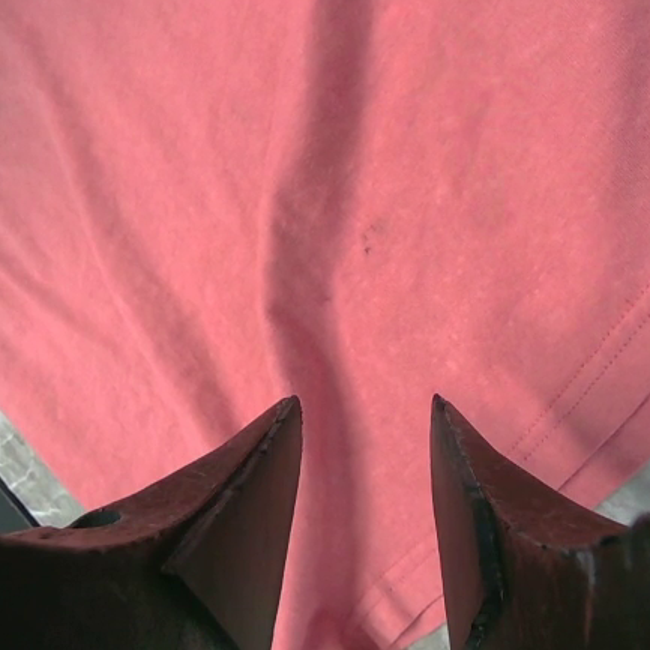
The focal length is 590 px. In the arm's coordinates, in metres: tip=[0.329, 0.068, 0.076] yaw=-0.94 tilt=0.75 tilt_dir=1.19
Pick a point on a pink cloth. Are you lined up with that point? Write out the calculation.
Pink cloth: at (186, 204)
Spot straight below the gripper: (452, 351)
Gap right in the image: about -0.116 m
Gap up in the image: about 0.049 m
Image right, in the arm's axes = (cos(yaw), sin(yaw)) = (cos(-0.94), sin(-0.94)) = (0.590, -0.808)
Image up, in the arm's axes = (-sin(yaw), cos(yaw)) = (0.808, 0.590)
Move = gap right * image right + gap up * image up = -0.116 * (0.590, -0.808) + 0.049 * (0.808, 0.590) = (-0.029, 0.123) m
Goal = tip + move = (0.329, 0.068) + (-0.029, 0.123) = (0.300, 0.191) m
Distance to move = sqrt((-0.029)^2 + 0.123^2) = 0.126 m
Lined up (within 0.02 m)? 0.126 >= 0.02, so no
